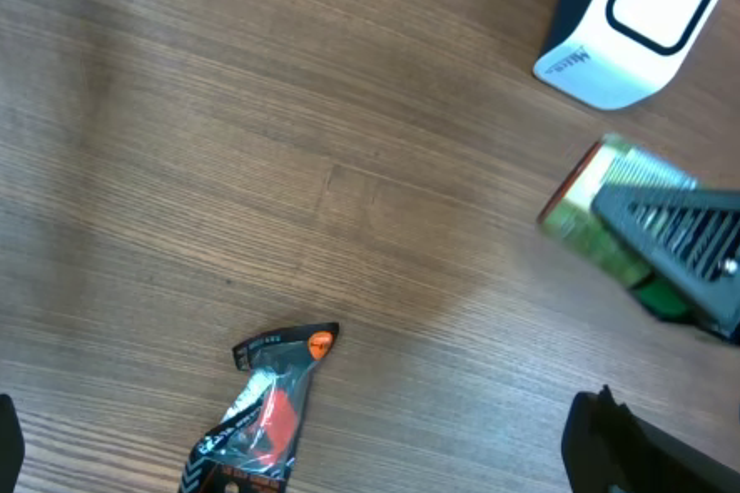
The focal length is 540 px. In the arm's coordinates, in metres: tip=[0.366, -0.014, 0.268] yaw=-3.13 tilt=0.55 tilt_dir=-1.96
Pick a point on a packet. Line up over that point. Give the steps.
Packet: at (239, 463)
Where the gripper would land: (196, 301)
Error right in the image ≈ 0.028 m
Error up in the image ≈ -0.105 m
Image right, in the arm's axes = (cos(yaw), sin(yaw)) = (cos(-3.13), sin(-3.13)) = (-1.000, -0.012)
Image up, in the arm's axes = (-sin(yaw), cos(yaw)) = (0.012, -1.000)
Move = error right * image right + error up * image up = 0.028 * (-1.000, -0.012) + (-0.105) * (0.012, -1.000) = (-0.029, 0.105) m
New position = tip + move = (0.366, -0.014) + (-0.029, 0.105) = (0.337, 0.091) m
Distance to move = sqrt((-0.029)^2 + 0.105^2) = 0.109 m
Lined up before the move (within 0.02 m)? 0.109 >= 0.02, so no
